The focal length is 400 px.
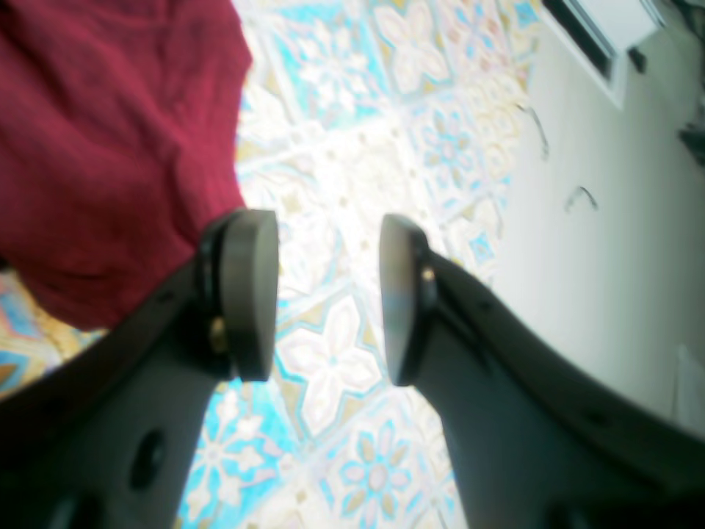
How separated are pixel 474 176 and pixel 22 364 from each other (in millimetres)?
348

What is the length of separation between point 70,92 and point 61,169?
3.9 centimetres

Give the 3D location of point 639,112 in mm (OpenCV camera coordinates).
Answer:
(413, -220, 614)

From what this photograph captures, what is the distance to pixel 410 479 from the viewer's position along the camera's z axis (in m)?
0.297

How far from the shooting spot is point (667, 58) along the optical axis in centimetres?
71.2

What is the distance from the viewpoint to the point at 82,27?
0.612 feet

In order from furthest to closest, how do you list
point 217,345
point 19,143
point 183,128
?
point 183,128
point 19,143
point 217,345

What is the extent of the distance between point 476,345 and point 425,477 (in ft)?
0.912

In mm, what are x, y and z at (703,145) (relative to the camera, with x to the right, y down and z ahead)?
(614, -210, 751)

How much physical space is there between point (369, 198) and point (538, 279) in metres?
0.222

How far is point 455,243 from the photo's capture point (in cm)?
34.7

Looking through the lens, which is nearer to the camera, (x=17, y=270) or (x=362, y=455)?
(x=17, y=270)

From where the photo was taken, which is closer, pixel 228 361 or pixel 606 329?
pixel 228 361

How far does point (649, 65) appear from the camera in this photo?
0.654 meters

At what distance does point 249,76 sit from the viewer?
244 mm

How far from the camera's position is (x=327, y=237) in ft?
0.886

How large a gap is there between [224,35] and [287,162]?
0.267 ft

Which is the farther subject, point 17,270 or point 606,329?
point 606,329

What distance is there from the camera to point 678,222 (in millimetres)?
676

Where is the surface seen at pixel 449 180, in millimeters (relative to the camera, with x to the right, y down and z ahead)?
(80, -71, 348)

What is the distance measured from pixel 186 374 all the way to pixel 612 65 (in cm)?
68.6

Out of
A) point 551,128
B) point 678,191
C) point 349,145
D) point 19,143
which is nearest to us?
point 19,143

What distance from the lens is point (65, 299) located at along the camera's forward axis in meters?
0.178
